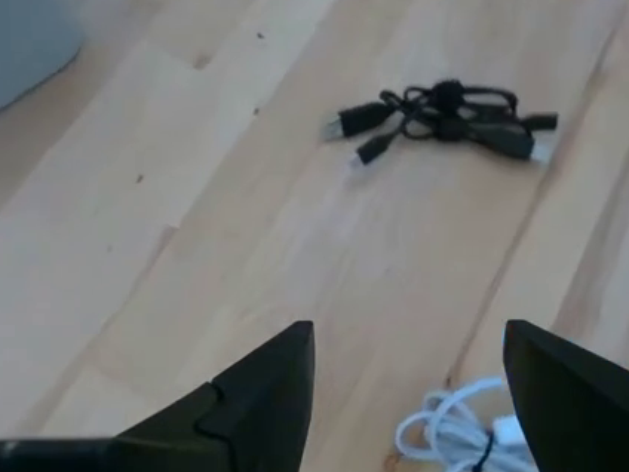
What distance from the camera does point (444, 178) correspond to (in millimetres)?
315

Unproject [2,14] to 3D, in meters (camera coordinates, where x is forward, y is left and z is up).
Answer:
(0.274, 0.164, 0.117)

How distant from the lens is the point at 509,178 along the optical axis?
0.316m

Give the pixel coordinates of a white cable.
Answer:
(462, 441)

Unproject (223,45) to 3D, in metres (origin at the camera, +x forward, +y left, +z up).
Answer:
(0.336, 0.061, 0.129)

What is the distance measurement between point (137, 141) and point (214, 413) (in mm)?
282

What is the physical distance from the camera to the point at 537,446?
0.278 feet

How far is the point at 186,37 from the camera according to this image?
0.337 metres

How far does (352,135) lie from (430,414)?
0.181 m

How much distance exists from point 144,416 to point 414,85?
27.0 centimetres

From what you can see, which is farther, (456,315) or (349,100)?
(349,100)

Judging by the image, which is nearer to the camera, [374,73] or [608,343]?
[608,343]

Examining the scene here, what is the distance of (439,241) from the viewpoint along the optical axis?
30.4cm

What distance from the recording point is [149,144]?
317 mm

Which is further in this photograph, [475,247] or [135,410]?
[475,247]

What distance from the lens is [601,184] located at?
0.317 meters

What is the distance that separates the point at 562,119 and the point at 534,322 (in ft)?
0.487

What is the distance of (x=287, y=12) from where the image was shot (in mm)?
344
